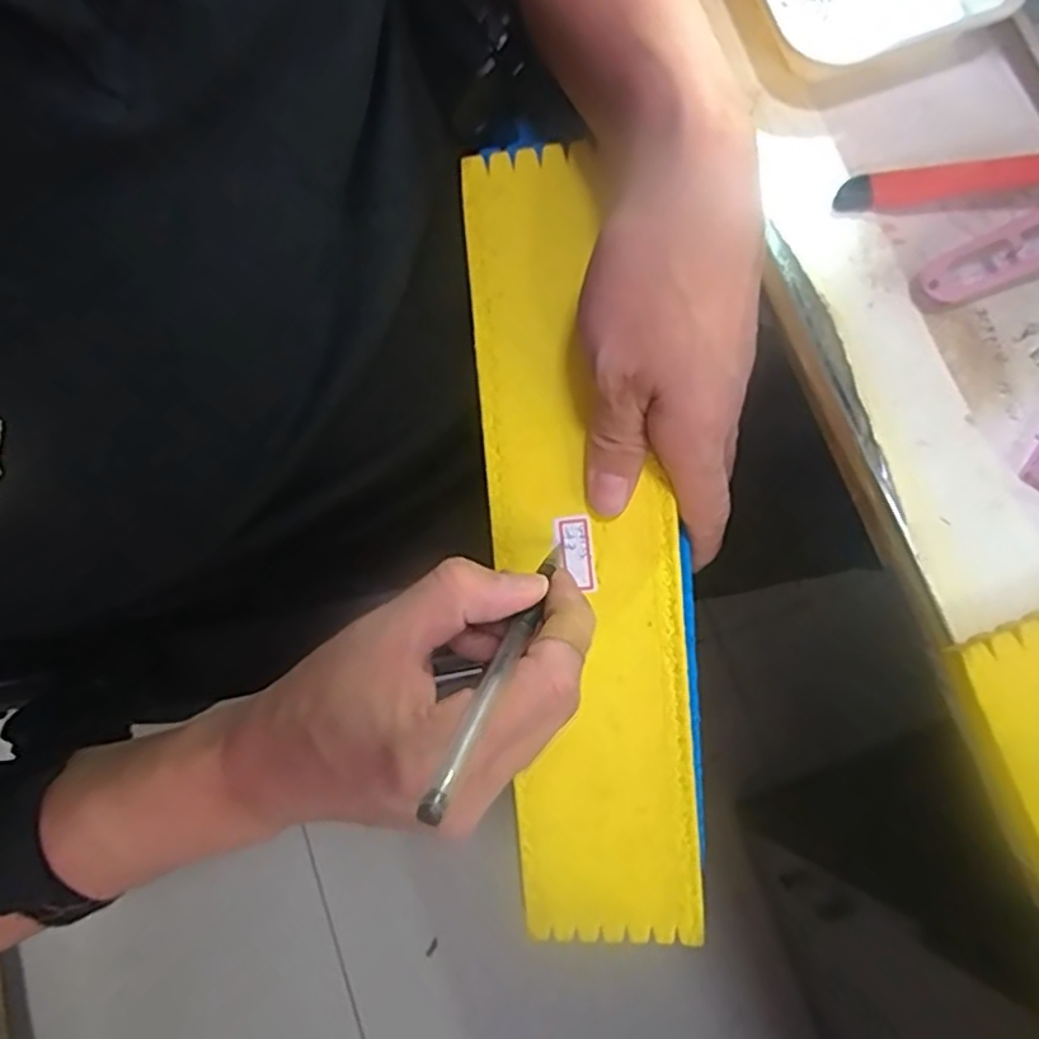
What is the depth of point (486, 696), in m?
0.26
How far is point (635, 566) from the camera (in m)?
0.31
